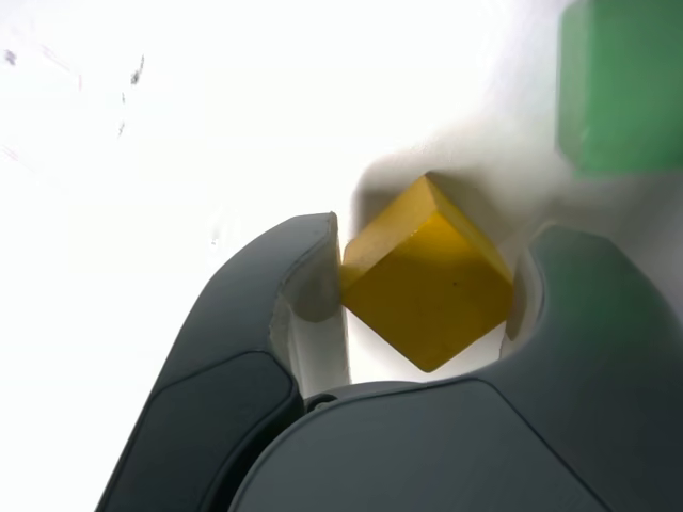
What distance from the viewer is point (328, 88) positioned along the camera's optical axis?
0.489ft

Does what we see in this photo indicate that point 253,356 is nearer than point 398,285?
Yes

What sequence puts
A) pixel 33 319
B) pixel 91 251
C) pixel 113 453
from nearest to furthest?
pixel 91 251, pixel 33 319, pixel 113 453

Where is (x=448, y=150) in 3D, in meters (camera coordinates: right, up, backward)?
(0.039, 0.037, -0.145)

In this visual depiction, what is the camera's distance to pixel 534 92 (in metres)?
0.13

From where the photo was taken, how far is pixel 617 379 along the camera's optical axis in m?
0.06

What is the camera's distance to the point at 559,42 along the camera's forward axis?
12.2 cm

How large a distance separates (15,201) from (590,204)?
0.898 feet

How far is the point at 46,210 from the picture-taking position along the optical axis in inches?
8.65

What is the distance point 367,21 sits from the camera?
13.6 cm

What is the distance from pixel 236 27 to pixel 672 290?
0.18 meters

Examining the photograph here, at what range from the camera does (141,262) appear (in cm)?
21.4

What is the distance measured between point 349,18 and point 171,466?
0.449 ft

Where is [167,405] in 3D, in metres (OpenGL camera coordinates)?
(-0.028, -0.024, -0.067)

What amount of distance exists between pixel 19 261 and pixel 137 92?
0.15 meters

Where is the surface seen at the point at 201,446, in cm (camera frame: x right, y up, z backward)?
(-2.0, -2.8, -6.1)

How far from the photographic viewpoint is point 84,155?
19.6 cm

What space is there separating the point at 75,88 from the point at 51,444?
290mm

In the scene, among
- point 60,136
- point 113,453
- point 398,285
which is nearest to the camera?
point 398,285

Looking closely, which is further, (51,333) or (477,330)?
(51,333)

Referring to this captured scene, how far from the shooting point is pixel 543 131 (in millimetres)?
134

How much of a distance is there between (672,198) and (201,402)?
0.489ft

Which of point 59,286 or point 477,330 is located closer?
point 477,330
